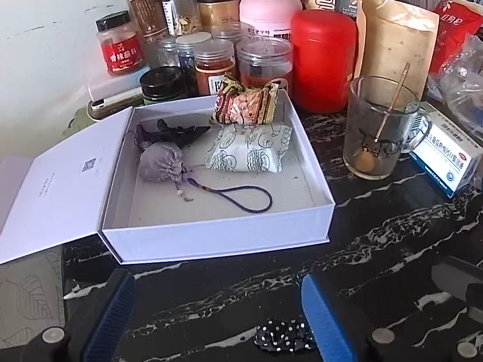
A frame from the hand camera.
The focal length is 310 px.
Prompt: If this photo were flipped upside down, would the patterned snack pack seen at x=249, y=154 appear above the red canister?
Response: yes

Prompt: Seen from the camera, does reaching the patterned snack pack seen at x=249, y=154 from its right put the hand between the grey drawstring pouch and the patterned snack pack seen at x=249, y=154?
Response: no

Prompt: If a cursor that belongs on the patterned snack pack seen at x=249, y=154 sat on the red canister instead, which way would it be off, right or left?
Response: right

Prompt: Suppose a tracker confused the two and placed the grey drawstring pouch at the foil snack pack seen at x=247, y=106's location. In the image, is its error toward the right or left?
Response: right

